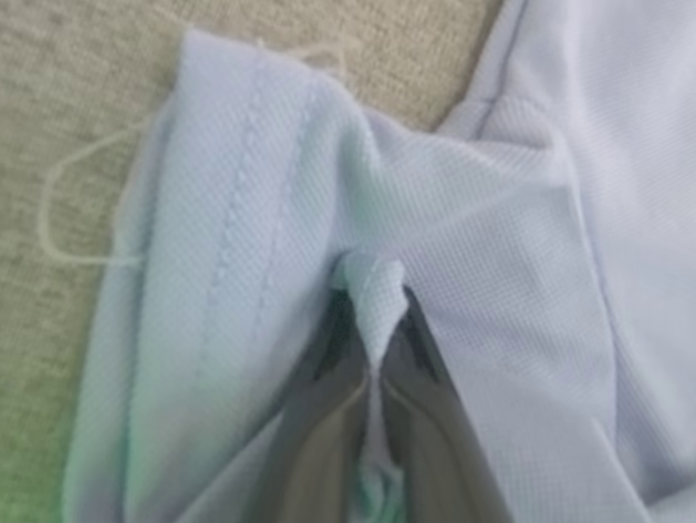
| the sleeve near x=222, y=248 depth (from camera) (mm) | 83 |
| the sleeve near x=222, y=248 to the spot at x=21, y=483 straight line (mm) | 44 |
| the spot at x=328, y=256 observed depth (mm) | 93 |
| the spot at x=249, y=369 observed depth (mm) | 85 |
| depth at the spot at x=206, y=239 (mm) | 82 |
